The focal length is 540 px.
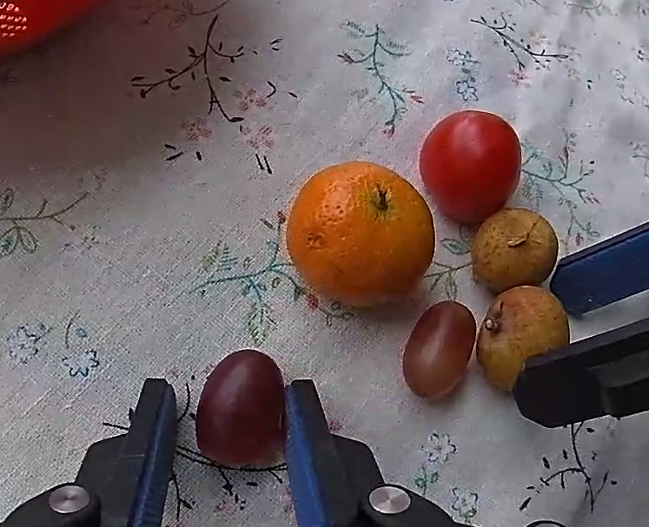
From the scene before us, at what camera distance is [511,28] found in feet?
0.704

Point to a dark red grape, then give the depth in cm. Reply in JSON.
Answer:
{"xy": [241, 407], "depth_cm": 11.4}

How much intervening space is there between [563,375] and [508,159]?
67 millimetres

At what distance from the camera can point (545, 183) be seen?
7.19 inches

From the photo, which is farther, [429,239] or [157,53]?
[157,53]

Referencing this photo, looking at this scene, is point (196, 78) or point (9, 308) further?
point (196, 78)

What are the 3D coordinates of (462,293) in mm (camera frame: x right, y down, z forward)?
(42, 9, 157)

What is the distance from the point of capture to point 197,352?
132 millimetres

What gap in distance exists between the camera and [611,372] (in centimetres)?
10.3

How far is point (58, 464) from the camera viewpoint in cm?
11.1

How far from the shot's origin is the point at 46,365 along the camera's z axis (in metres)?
0.119

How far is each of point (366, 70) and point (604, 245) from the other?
100 millimetres

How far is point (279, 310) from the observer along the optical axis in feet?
0.465

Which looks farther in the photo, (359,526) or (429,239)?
(429,239)

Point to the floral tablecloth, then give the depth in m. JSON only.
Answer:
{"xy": [69, 245], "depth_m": 0.133}

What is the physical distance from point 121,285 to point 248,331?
0.036m

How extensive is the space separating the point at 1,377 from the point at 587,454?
0.560 feet

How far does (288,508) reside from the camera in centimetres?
12.2

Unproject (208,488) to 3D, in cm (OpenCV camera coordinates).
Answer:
(-2.6, 5.4, 11.9)
